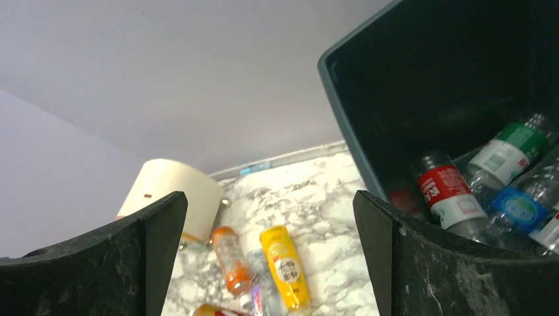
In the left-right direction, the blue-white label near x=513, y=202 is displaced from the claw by 33cm to the right.
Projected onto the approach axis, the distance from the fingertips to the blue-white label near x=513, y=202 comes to 12cm.
